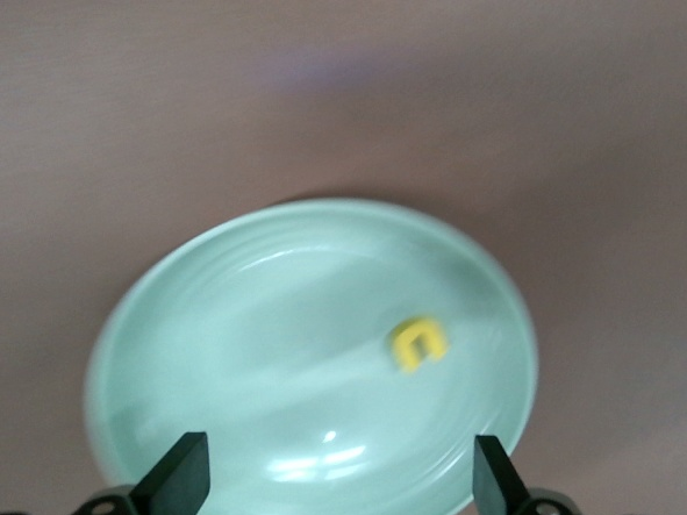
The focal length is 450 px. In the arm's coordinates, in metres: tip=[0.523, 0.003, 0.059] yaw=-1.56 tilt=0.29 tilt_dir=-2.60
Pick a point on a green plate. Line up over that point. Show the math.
Green plate: at (342, 340)
Spot straight below the gripper: (332, 360)
Gap right in the picture ~ 0.004 m
Gap up in the picture ~ 0.011 m
Picture right, in the arm's axes = (cos(yaw), sin(yaw)) = (cos(-1.56), sin(-1.56)) = (0.011, -1.000)
Picture up, in the arm's axes = (-sin(yaw), cos(yaw)) = (1.000, 0.011)
Move = gap right * picture right + gap up * picture up = 0.004 * (0.011, -1.000) + 0.011 * (1.000, 0.011) = (0.011, -0.004) m
Target = tip + move = (0.523, 0.003) + (0.011, -0.004) = (0.534, -0.001) m
Distance to move = sqrt(0.011**2 + (-0.004)**2) = 0.012 m
Already lined up (within 0.02 m)? 0.012 < 0.02, so yes
